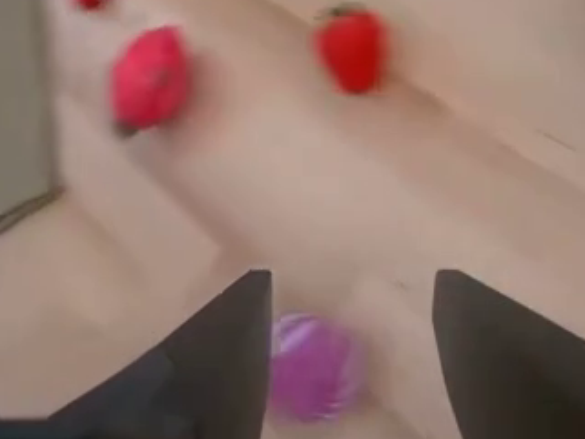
- Can I get the width of the small red fruit at column 352, row 35, in centimetres?
- Looks like 3.6 centimeters.
- How far back from the lens is the small red fruit at column 352, row 35, in centimetres?
- The small red fruit at column 352, row 35 sits about 30.9 centimeters away.
